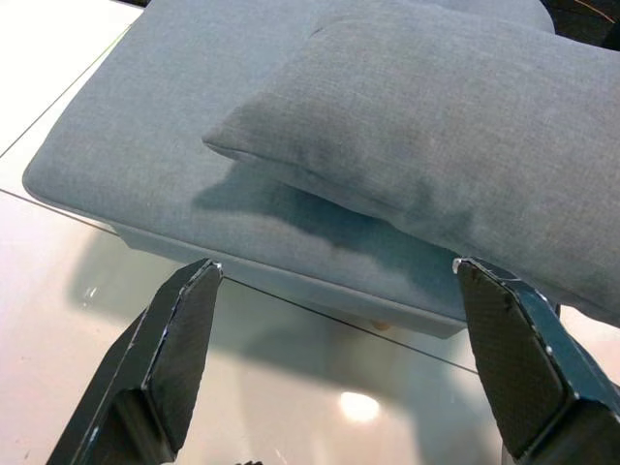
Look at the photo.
| measured depth of the spot at [18, 376] | 627 mm |
| closest between the spot at [524, 162] and the spot at [398, 38] | the spot at [524, 162] |
| camera distance the spot at [36, 325] minus the spot at [254, 254] | 277 mm |
